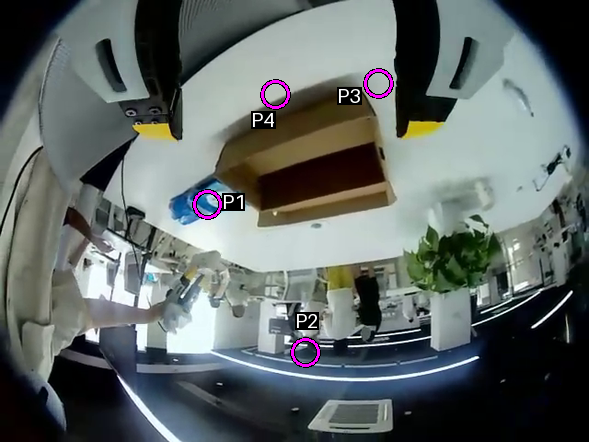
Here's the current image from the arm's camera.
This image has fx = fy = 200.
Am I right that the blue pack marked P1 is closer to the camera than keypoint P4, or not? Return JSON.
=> {"answer": false}
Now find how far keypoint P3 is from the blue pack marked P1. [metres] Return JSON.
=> {"answer_m": 0.520}
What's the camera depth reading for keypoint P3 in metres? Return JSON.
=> {"answer_m": 0.233}
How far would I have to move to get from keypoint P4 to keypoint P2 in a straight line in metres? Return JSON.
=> {"answer_m": 7.281}
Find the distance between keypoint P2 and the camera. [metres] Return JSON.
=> {"answer_m": 5.707}
